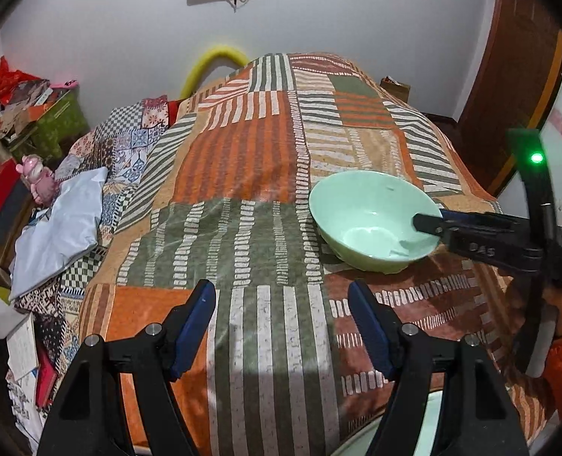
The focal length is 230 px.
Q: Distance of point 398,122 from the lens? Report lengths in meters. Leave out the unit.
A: 0.391
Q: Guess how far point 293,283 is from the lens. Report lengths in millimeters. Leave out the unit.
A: 210
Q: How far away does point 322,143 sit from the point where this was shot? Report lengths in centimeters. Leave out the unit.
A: 34.9
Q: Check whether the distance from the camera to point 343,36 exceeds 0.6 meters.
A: Yep
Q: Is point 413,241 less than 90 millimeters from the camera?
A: Nope
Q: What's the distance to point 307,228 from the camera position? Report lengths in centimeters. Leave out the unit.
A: 25.4
